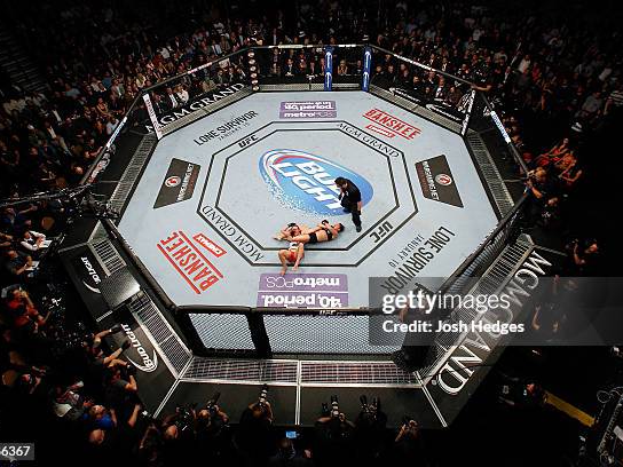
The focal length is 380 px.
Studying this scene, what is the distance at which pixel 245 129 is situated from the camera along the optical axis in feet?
37.1

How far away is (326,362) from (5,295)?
18.4 ft

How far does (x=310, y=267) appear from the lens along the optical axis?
296 inches

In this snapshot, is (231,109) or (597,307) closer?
(597,307)

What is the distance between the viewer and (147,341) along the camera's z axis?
6147 millimetres

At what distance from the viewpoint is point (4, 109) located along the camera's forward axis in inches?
440

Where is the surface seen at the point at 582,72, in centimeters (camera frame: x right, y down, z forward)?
(811, -482, 1141)

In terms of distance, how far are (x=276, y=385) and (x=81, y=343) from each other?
3.09 metres

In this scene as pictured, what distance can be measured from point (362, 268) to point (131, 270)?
4.43 metres

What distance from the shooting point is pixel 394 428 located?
5146mm

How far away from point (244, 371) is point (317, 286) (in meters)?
2.10

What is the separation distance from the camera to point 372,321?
5271mm

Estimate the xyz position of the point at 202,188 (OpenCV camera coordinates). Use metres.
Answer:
(-2.73, -1.13, 9.34)

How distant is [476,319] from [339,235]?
10.2ft

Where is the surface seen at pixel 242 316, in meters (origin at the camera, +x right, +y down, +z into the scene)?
(-0.96, 1.16, 5.23)

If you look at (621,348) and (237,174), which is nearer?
(621,348)

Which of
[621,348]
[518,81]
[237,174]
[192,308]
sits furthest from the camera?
[518,81]

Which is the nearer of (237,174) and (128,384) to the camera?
(128,384)

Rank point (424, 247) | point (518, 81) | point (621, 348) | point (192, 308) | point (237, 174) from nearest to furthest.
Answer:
point (192, 308)
point (621, 348)
point (424, 247)
point (237, 174)
point (518, 81)

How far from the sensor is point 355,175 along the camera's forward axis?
9573 millimetres

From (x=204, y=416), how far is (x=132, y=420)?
1235 mm

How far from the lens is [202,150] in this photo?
34.7ft

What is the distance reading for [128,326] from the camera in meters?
6.32
